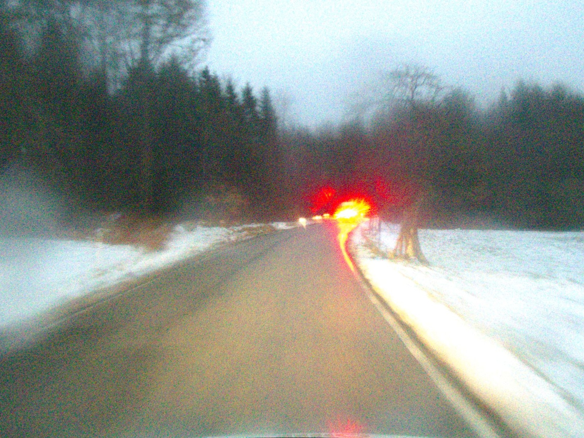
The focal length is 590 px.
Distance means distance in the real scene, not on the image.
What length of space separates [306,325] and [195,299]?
3300mm

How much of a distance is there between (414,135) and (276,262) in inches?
289

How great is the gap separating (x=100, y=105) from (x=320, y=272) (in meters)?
49.4

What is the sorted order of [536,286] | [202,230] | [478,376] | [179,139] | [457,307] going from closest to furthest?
[478,376] → [457,307] → [536,286] → [202,230] → [179,139]

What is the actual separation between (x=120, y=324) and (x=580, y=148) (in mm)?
73100

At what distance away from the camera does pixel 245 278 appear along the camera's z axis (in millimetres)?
14210

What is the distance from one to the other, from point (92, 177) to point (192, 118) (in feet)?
47.6

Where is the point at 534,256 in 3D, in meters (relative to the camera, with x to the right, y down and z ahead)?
(10.84, 1.59, 26.29)

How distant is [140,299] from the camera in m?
11.6

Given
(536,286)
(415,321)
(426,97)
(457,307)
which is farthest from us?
(426,97)

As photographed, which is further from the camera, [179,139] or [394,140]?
[179,139]

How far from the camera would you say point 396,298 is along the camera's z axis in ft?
36.3

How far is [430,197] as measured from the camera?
22.5 m

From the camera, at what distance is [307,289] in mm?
12060

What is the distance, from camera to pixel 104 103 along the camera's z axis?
5901 centimetres

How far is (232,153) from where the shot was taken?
76.4 m

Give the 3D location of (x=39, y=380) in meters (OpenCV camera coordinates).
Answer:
(-2.51, 1.53, 5.89)

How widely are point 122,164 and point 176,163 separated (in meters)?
16.5

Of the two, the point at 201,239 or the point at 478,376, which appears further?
the point at 201,239

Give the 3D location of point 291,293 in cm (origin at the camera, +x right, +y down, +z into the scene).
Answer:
(0, 139, 1149)

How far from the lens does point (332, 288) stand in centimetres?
1225

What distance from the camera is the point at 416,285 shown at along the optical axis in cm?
1263

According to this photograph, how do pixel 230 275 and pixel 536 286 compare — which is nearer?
pixel 230 275
